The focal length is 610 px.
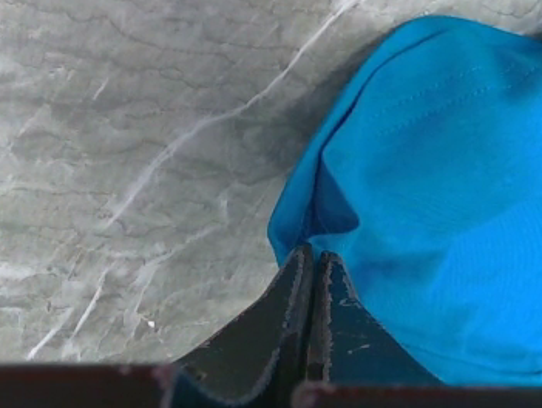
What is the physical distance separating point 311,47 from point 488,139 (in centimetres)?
6.4

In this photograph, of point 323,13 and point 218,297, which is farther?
point 218,297

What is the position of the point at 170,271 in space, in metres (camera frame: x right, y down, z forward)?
(-0.032, 0.022, 0.204)

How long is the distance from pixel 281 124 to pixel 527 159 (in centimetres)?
7.9

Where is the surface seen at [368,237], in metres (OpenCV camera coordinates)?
(0.034, 0.012, 0.211)

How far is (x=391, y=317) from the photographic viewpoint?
253 mm

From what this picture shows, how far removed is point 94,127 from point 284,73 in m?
0.055

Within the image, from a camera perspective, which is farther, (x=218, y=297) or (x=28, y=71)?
(x=218, y=297)

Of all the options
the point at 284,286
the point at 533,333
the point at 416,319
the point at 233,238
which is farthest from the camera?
the point at 533,333

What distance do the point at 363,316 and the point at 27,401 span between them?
72 mm

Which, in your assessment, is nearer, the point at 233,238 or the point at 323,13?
the point at 323,13

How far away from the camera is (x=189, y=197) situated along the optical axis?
0.625ft

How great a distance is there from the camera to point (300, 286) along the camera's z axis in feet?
0.382

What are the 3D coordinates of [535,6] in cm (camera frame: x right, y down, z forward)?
(8.7, -6.5, 18.9)

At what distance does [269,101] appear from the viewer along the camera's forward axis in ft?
0.592

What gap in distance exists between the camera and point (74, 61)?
15.9 centimetres

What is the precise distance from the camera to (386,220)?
0.204 meters

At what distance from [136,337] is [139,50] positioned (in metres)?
0.102

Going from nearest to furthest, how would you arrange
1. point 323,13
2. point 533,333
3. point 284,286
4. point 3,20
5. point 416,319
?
point 284,286
point 3,20
point 323,13
point 416,319
point 533,333

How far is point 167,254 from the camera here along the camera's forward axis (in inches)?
7.87

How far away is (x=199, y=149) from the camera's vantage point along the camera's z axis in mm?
182

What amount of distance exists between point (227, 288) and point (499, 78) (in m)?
0.116

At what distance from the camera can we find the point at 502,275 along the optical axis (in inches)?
10.28
